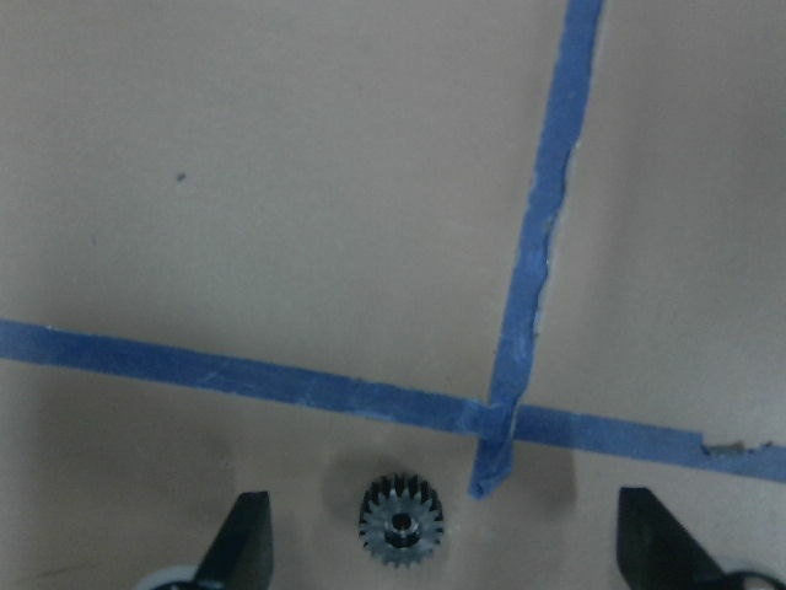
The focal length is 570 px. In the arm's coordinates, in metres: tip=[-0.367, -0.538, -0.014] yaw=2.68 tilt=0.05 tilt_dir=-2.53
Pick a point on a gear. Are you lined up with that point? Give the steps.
Gear: pixel (399, 525)
Going straight down, the gripper lands at: (440, 501)
Offset right in the picture ≈ -0.012 m
Offset up in the picture ≈ -0.001 m
Picture right, in the arm's axes = (cos(yaw), sin(yaw)) = (cos(2.68), sin(2.68)) = (-0.895, 0.445)
Picture up, in the arm's axes = (-sin(yaw), cos(yaw)) = (-0.445, -0.895)
Move = offset right · picture right + offset up · picture up = -0.012 · (-0.895, 0.445) + (-0.001) · (-0.445, -0.895) = (0.011, -0.004) m
Target = tip + move = (-0.367, -0.538) + (0.011, -0.004) = (-0.356, -0.542) m
Distance to move = √(0.011² + (-0.004)²) = 0.012 m
Lined up (within 0.02 m)? 0.012 < 0.02, so yes
